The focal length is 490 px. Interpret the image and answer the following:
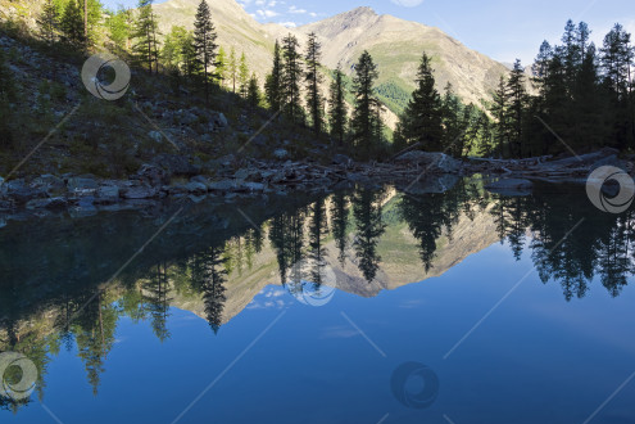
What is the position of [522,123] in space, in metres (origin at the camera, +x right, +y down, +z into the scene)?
(32.02, -13.69, 71.73)

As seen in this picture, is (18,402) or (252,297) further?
(252,297)

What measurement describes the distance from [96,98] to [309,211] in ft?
104

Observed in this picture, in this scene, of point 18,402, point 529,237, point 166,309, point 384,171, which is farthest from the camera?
point 384,171

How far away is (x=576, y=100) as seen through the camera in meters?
56.9

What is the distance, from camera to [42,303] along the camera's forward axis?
34.0 feet

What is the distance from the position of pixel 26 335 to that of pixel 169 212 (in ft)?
56.6

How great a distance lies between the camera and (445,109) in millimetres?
73394

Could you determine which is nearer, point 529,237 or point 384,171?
point 529,237

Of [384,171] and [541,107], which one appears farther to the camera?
[541,107]

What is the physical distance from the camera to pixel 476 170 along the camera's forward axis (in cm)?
6177

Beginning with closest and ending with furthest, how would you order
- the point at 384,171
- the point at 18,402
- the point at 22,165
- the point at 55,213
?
the point at 18,402
the point at 55,213
the point at 22,165
the point at 384,171

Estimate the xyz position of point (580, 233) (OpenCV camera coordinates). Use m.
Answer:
(8.93, 0.71, 15.45)

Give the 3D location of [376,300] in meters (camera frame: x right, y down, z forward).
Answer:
(1.20, 1.71, 9.50)

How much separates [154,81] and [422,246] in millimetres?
58736

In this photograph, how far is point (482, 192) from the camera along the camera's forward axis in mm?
33105

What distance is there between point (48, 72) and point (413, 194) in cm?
3878

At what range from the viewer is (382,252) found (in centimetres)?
1377

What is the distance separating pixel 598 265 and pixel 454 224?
791 centimetres

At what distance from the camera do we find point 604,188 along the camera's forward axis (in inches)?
1223

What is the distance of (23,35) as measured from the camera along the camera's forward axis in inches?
2292

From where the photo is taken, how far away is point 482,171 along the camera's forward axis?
5962cm

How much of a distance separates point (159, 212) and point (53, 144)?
18033 millimetres
